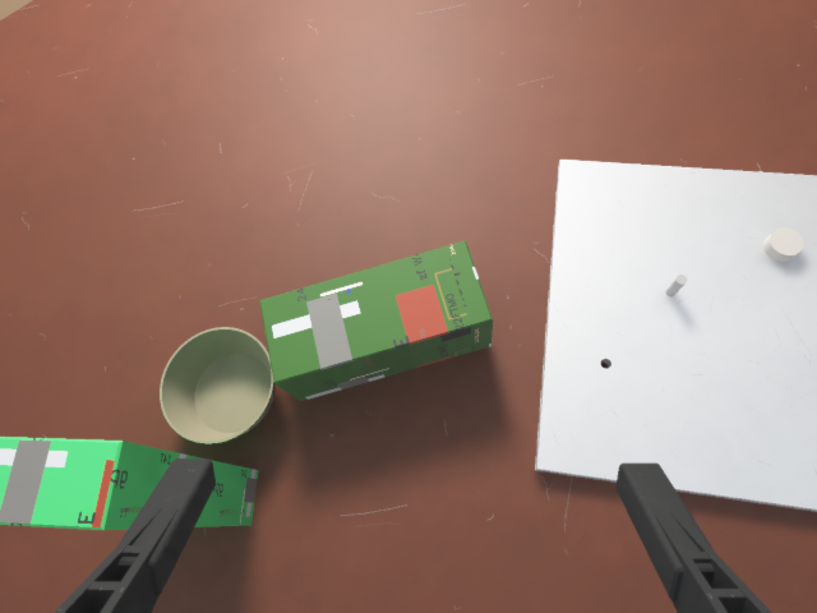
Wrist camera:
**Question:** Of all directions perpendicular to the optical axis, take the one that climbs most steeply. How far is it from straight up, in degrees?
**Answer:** 69

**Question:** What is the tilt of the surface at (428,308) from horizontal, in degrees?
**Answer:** 0

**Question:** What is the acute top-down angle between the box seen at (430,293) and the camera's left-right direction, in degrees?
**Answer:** 15

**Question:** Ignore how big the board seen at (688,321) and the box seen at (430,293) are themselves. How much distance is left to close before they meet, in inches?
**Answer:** 1

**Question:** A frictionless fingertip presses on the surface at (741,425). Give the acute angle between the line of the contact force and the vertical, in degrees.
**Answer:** 0

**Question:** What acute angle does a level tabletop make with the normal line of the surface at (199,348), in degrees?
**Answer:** 17

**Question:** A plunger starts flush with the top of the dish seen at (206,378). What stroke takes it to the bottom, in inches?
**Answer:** 1

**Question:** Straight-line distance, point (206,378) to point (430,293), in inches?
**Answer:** 6

